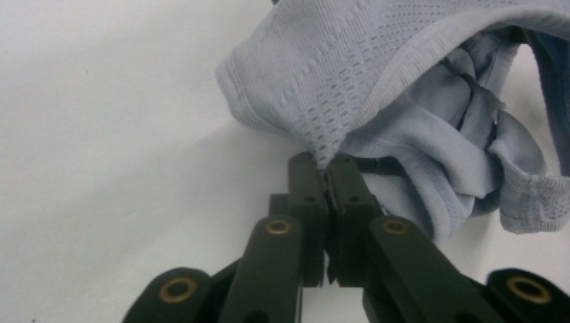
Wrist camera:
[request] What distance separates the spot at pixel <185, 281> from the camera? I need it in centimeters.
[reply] The camera is 6.1 centimeters from the spot at pixel <185, 281>.
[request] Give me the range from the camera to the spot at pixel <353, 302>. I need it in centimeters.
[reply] Around 16.2 centimeters.
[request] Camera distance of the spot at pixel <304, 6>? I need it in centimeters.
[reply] The spot at pixel <304, 6> sits about 10.3 centimeters away.
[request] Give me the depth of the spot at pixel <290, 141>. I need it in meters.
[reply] I'd say 0.191 meters.
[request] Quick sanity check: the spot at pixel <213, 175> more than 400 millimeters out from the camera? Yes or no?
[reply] No
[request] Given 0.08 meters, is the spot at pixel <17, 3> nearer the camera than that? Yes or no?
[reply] No
